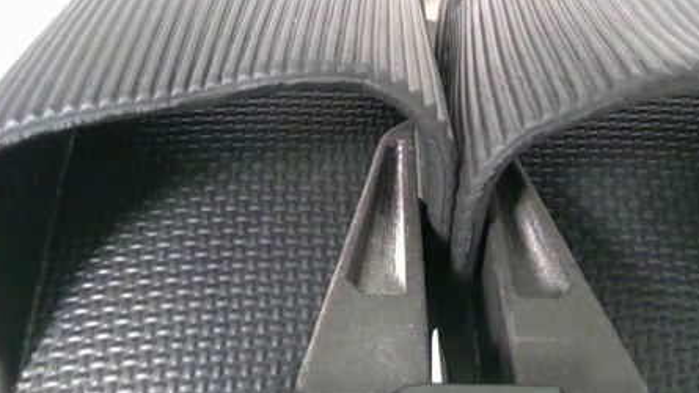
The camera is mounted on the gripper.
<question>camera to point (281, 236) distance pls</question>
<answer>0.166 metres.</answer>
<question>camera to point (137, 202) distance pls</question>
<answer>0.173 metres.</answer>
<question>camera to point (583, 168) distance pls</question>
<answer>0.165 metres.</answer>
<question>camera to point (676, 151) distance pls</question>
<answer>0.164 metres.</answer>
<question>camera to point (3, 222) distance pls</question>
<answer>0.136 metres.</answer>
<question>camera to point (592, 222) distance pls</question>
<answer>0.159 metres.</answer>
